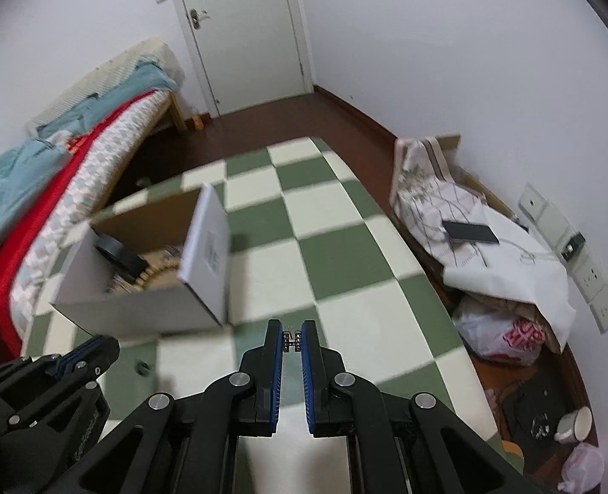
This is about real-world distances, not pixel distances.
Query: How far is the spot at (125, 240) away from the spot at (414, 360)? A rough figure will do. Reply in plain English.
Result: The Euclidean distance from the spot at (125, 240) to the spot at (414, 360) measures 0.33 metres.
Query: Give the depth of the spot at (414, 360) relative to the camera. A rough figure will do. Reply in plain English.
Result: The spot at (414, 360) is at a depth of 0.17 metres.
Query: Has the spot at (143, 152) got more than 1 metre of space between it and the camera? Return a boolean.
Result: true
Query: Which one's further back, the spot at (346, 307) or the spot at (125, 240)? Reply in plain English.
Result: When the spot at (346, 307) and the spot at (125, 240) are compared by camera distance, the farther is the spot at (125, 240).
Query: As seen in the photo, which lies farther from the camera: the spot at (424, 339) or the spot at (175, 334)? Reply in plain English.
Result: Between the spot at (175, 334) and the spot at (424, 339), the one that lies farther from the camera is the spot at (175, 334).
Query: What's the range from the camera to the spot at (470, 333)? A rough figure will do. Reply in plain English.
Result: The scene depth at the spot at (470, 333) is 0.50 metres.
